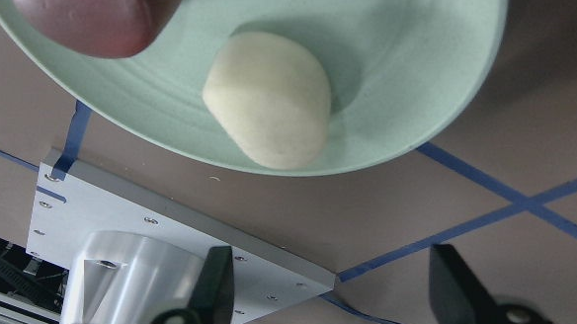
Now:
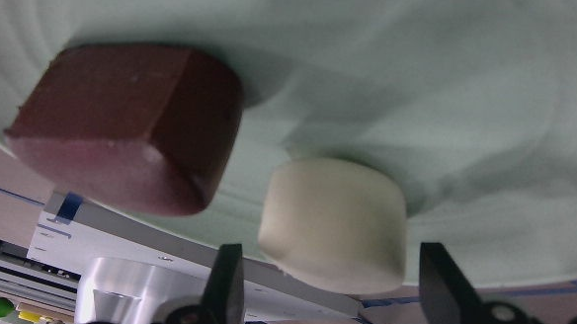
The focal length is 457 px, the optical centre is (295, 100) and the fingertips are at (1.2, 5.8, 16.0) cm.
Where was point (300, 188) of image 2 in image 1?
[237, 52]
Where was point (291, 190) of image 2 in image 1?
[230, 56]
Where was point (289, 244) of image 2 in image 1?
[231, 91]
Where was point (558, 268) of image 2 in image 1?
[446, 112]
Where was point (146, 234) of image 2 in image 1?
[133, 191]
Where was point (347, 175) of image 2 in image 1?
[273, 42]
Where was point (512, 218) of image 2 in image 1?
[411, 84]
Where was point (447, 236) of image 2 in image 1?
[370, 119]
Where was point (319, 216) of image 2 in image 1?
[252, 68]
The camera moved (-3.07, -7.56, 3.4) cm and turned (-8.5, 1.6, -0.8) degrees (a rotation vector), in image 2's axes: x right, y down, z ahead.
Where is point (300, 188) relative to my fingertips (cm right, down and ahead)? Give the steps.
In image 1: (237, 52)
Lens distortion: small
With the camera's turn undone = (237, 52) rotated by (8.5, -1.6, 0.8) degrees = (223, -19)
Disparity in y = -19 - 188 = -207 px
Pixels from centre = -19 - 100 = -119 px
Depth = (focal length * move down - pixels from centre * move ahead) / disparity = (457 * (-7.56) - (-119) * 3.4) / (-207) = (-3454.92 - (-404.6)) / (-207) = -3050.32 / (-207) = 14.7 cm
Right of the camera = (x - centre x) * depth / focal length = (300 - 295) * 14.7 / 457 = 0.2 cm
Down from the camera = (y - centre y) * depth / focal length = (188 - 100) * 14.7 / 457 = 2.8 cm
From the fingertips = (right, down, depth) - fingertips = (0.2, 2.8, 14.7) - (1.2, 5.8, 16.0) = (-1.0, -3.0, -1.3) cm
Is that point where the fingertips would close? no
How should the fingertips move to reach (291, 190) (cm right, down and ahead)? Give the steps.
In image 1: (230, 56)
Lens distortion: small
With the camera's turn undone = (230, 56) rotated by (8.5, -1.6, 0.8) degrees = (216, -15)
Disparity in y = -15 - 190 = -205 px
Pixels from centre = -15 - 100 = -115 px
Depth = (focal length * move down - pixels from centre * move ahead) / disparity = (457 * (-7.56) - (-115) * 3.4) / (-205) = (-3454.92 - (-391)) / (-205) = -3063.92 / (-205) = 14.9 cm
Right of the camera = (x - centre x) * depth / focal length = (291 - 295) * 14.9 / 457 = -0.1 cm
Down from the camera = (y - centre y) * depth / focal length = (190 - 100) * 14.9 / 457 = 2.9 cm
From the fingertips = (right, down, depth) - fingertips = (-0.1, 2.9, 14.9) - (1.2, 5.8, 16.0) = (-1.3, -2.9, -1.1) cm
Is that point where the fingertips would close? no
